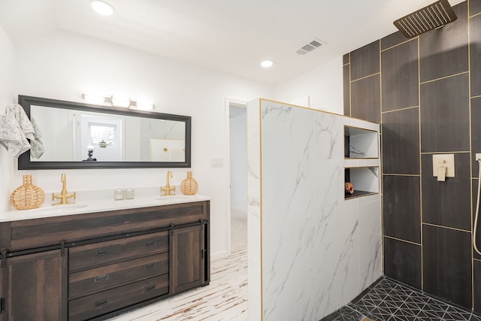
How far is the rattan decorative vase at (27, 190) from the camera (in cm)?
182.8
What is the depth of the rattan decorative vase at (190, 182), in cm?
273.4
